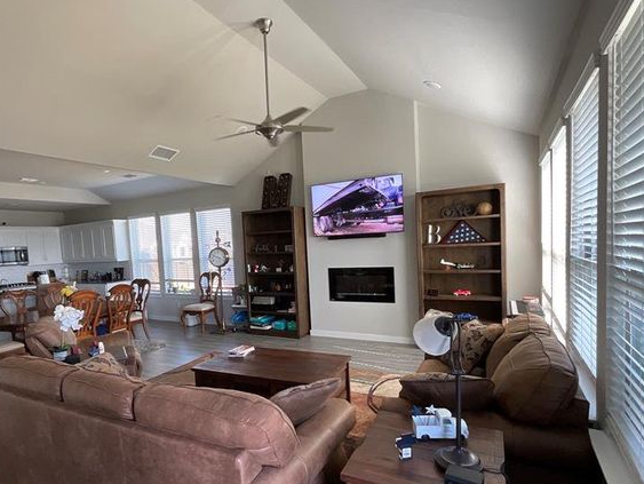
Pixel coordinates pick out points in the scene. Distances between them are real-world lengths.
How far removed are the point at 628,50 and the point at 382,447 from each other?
1786 mm

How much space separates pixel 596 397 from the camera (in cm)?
199

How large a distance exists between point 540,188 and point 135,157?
4981 mm

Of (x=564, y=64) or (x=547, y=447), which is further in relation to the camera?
(x=564, y=64)

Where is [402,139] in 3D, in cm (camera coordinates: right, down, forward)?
(104, -135, 534)

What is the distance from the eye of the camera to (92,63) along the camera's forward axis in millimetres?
3349

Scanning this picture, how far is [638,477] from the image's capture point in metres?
1.44

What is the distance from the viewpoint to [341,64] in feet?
14.9

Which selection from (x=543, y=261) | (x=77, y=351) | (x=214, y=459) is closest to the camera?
(x=214, y=459)

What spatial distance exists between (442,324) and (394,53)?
9.34 feet

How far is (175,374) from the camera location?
415 centimetres

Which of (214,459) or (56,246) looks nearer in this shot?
(214,459)

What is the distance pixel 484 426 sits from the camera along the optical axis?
1847 millimetres

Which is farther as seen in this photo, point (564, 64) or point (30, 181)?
point (30, 181)

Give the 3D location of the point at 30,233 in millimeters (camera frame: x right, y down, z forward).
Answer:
(-6426, -169, 7808)

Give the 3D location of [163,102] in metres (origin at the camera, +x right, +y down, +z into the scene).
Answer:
(-1.80, -1.55, 4.22)

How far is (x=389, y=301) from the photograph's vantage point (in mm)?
5486

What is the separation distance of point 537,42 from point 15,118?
14.2ft

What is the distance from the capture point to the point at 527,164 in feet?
15.9

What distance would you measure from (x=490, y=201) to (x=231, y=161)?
3803 mm

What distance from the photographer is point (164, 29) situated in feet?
10.9

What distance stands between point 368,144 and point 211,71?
2.38m

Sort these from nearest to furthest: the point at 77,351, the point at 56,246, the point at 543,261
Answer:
the point at 77,351 → the point at 543,261 → the point at 56,246
